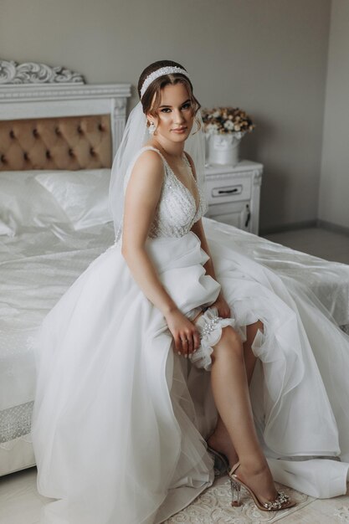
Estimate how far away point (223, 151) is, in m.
4.848
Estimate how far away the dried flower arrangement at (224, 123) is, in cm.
470.7
